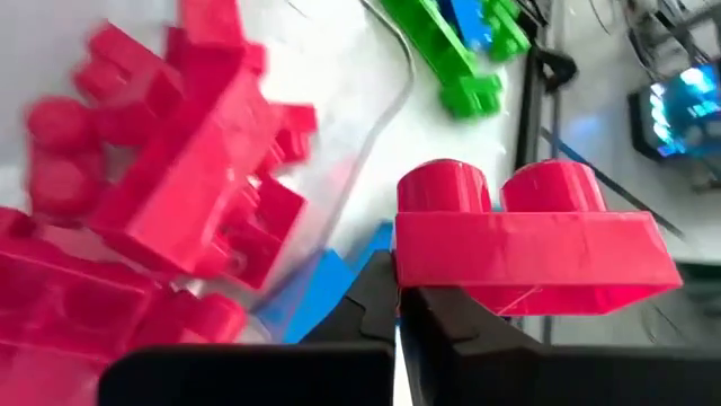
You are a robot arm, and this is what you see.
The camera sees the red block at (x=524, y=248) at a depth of 0.085 metres.
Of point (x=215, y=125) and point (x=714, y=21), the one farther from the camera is point (x=714, y=21).
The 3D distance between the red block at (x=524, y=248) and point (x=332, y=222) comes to 0.210 metres.
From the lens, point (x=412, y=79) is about 0.367 metres away.
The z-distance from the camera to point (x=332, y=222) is 0.286 metres.
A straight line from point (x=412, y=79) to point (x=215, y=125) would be 0.246 metres long.
